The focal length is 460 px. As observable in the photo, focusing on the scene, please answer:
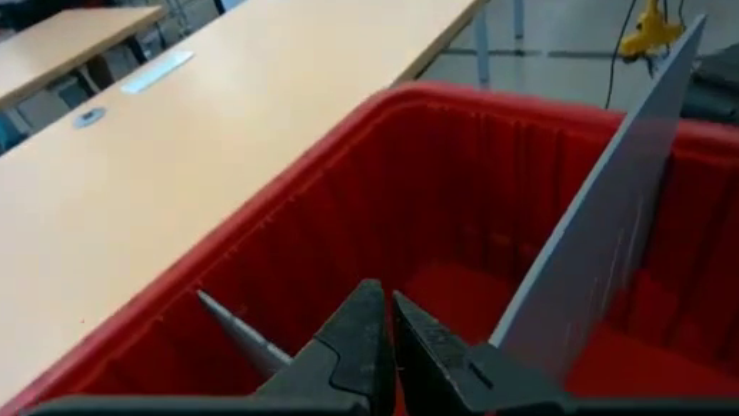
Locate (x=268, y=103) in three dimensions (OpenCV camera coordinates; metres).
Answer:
(-0.180, -0.183, 0.808)

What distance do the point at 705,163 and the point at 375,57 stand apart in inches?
25.05

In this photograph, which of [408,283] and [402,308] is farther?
[408,283]

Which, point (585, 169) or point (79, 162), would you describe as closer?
point (585, 169)

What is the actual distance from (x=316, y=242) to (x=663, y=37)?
0.993 metres

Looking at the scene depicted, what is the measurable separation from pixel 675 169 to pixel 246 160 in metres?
0.537

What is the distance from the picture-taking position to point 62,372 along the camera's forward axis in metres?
0.252

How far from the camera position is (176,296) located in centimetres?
28.8

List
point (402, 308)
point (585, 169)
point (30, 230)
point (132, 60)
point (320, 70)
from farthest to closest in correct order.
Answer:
point (132, 60) → point (320, 70) → point (30, 230) → point (585, 169) → point (402, 308)

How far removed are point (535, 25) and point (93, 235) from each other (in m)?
2.810

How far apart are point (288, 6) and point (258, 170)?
0.728 meters

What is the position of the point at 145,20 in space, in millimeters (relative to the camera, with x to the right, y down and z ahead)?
(-744, -621, 1491)

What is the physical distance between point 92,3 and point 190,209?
7.115 feet

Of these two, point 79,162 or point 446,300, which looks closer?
point 446,300

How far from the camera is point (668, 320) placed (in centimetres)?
35.3

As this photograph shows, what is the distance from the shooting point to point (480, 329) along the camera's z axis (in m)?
0.412

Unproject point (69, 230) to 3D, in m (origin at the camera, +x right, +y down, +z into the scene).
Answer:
(-0.444, 0.034, 0.651)

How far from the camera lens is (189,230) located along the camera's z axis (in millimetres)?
587

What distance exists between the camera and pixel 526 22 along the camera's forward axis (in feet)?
9.367

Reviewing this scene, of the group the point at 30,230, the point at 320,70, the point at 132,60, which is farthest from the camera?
the point at 132,60

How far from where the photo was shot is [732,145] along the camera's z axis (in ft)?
0.914

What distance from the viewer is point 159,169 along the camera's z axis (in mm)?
722

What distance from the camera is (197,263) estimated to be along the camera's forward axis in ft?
0.978
